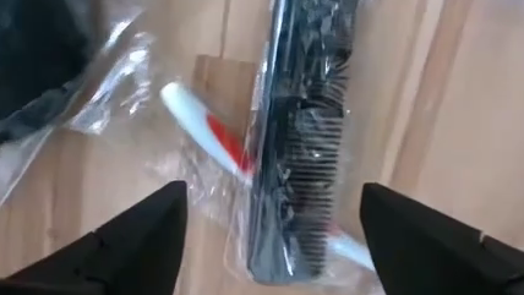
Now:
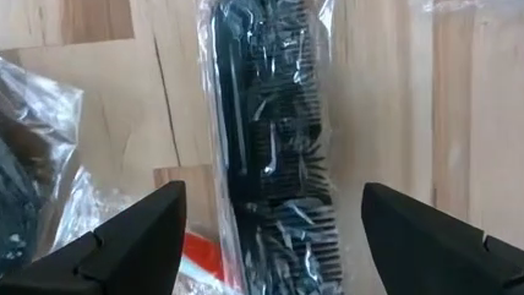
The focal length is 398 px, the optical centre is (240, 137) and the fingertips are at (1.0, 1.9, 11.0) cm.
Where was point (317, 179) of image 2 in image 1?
[338, 94]
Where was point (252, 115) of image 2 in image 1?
[301, 29]
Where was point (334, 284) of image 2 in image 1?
[328, 184]
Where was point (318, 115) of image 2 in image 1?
[351, 43]
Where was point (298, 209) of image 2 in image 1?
[316, 116]
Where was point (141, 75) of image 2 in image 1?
out of view
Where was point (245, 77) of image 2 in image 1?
out of view
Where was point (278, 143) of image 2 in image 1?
[317, 56]
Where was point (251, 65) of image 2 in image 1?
out of view
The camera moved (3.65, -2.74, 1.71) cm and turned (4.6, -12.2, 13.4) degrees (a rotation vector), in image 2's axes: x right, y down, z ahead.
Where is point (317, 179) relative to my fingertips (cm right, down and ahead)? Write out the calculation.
Match in image 1: (338, 94)
Lens distortion: small
Without the rotation = (338, 94) rotated by (-4.6, 12.2, -13.4) degrees = (422, 91)
Parallax in x = 422 - 317 = 105 px
Pixels from centre = 422 - 240 = 182 px
Depth = (focal length * move right - pixels from centre * move ahead) / parallax = (398 * 3.65 - 182 * 1.71) / 105 = (1452.7 - 311.22) / 105 = 1141.48 / 105 = 10.9 cm
Right of the camera = (x - centre x) * depth / focal length = (317 - 240) * 10.9 / 398 = 2.1 cm
Down from the camera = (y - centre y) * depth / focal length = (179 - 137) * 10.9 / 398 = 1.2 cm
Offset = (right, down, depth) - fingertips = (2.1, 1.2, 10.9) - (1.0, 1.9, 11.0) = (1.1, -0.7, -0.1) cm
Between the fingers? yes
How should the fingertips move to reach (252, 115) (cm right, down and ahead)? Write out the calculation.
Match in image 1: (301, 29)
Lens distortion: small
Without the rotation = (301, 29) rotated by (-4.6, 12.2, -13.4) degrees = (365, 36)
Parallax in x = 365 - 252 = 113 px
Pixels from centre = 365 - 240 = 125 px
Depth = (focal length * move right - pixels from centre * move ahead) / parallax = (398 * 3.65 - 125 * 1.71) / 113 = (1452.7 - 213.75) / 113 = 1238.95 / 113 = 11.0 cm
Right of the camera = (x - centre x) * depth / focal length = (252 - 240) * 11.0 / 398 = 0.3 cm
Down from the camera = (y - centre y) * depth / focal length = (115 - 137) * 11.0 / 398 = -0.6 cm
Offset = (right, down, depth) - fingertips = (0.3, -0.6, 11.0) - (1.0, 1.9, 11.0) = (-0.7, -2.5, 0.0) cm
Between the fingers? no
